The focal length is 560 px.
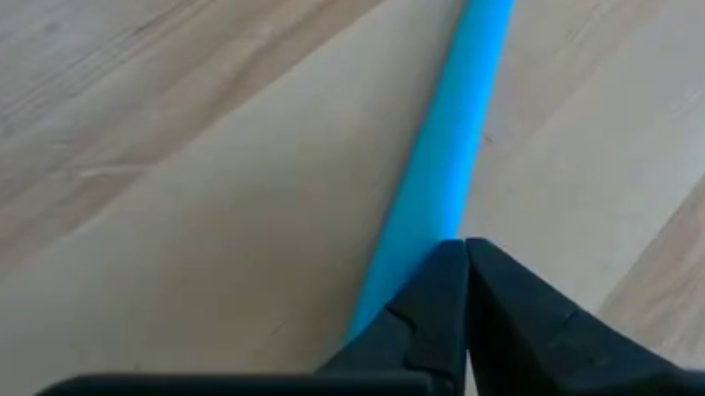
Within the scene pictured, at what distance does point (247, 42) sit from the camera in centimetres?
10.7

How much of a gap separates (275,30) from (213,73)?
0.048 ft

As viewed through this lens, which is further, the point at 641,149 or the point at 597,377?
the point at 641,149

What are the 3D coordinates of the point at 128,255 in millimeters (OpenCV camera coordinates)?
(-38, 10, 100)

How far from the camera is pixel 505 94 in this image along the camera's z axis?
0.406ft

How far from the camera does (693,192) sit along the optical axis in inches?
5.57

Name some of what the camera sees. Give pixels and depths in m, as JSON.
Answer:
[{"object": "slim blue plastic spatula", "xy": [451, 127], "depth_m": 0.115}]

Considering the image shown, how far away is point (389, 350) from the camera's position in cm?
6.4

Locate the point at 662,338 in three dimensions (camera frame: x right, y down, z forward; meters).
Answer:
(0.079, 0.036, 0.137)

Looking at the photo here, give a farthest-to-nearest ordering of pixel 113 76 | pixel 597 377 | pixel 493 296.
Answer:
pixel 113 76 → pixel 493 296 → pixel 597 377

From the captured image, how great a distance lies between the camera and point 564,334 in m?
0.07

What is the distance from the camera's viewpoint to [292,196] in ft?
0.36

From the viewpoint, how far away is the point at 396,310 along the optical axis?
7.5cm

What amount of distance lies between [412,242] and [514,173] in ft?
0.10

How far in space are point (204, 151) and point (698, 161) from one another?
0.414 ft

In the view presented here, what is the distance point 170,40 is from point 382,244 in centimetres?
5.5

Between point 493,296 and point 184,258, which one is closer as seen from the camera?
point 493,296

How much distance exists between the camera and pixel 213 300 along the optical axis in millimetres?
104
